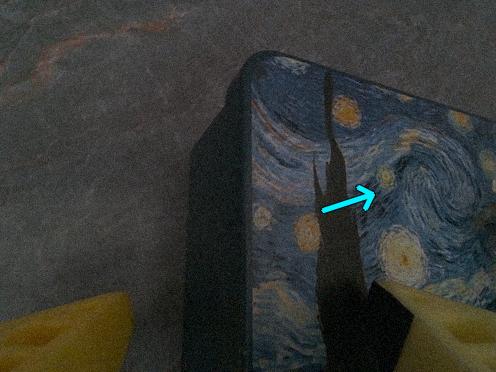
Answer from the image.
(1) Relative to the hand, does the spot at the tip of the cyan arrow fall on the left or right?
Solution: right
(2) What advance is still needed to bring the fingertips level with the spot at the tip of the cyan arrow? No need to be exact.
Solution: about 1 in
